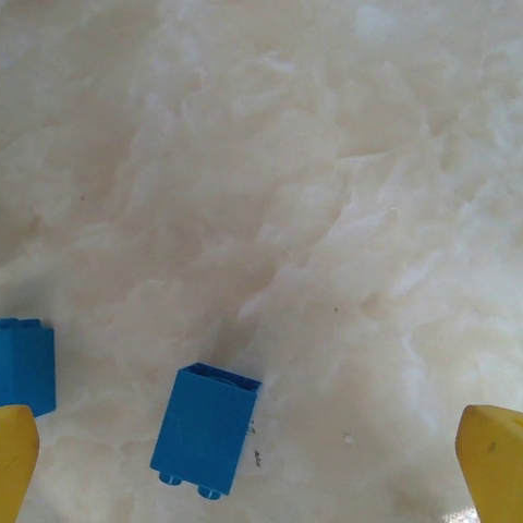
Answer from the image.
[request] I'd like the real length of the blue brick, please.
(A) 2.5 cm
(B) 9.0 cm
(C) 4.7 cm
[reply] C
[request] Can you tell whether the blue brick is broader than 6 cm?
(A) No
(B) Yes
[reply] A
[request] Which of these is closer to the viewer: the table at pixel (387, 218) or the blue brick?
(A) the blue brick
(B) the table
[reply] A
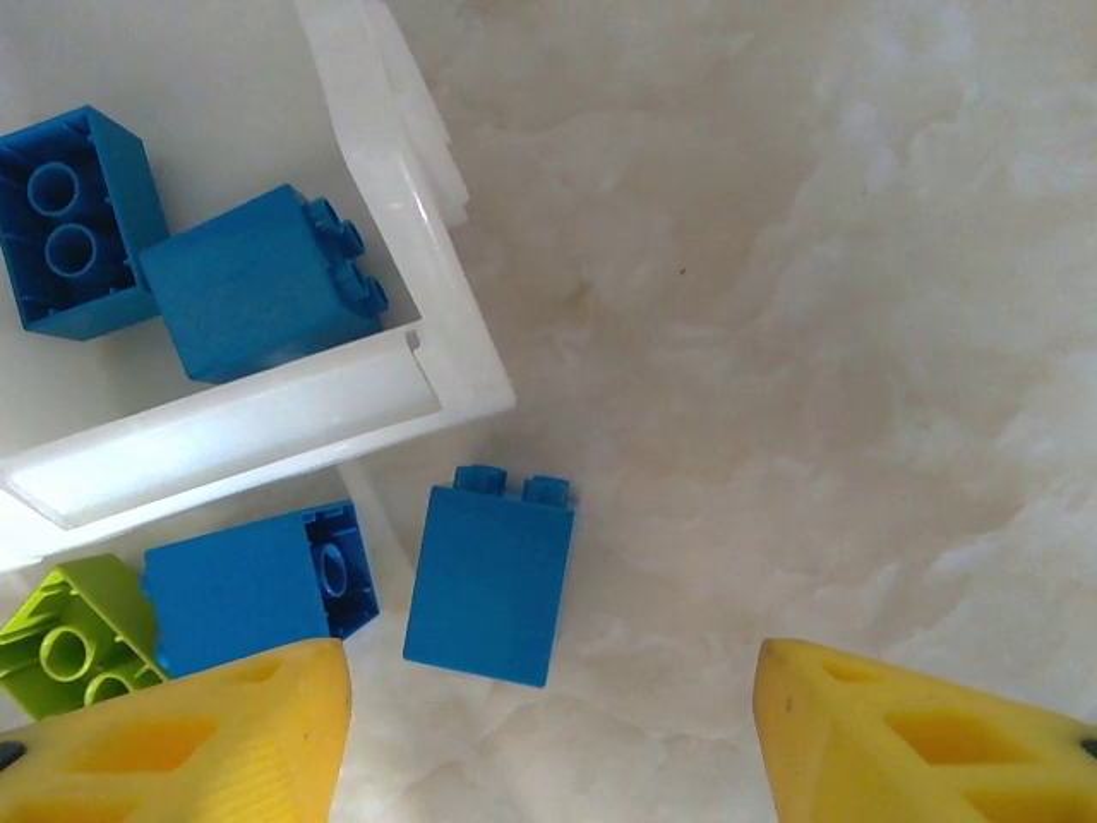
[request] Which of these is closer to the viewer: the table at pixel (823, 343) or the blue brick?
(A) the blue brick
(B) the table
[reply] A
